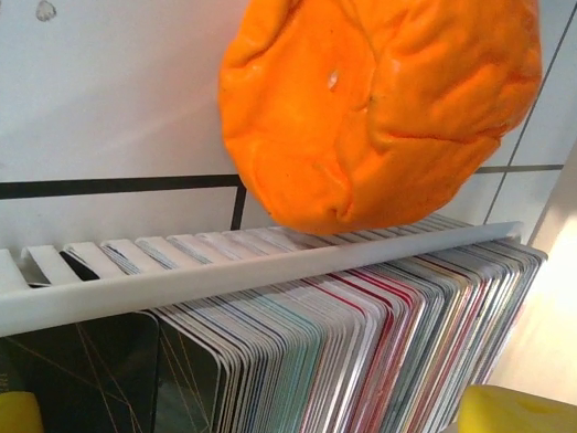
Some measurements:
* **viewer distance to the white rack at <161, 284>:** 8 cm.
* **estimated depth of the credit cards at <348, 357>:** 10 cm.
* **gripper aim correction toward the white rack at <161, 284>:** Left: 2 cm and up: 3 cm.
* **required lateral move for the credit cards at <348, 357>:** Right.
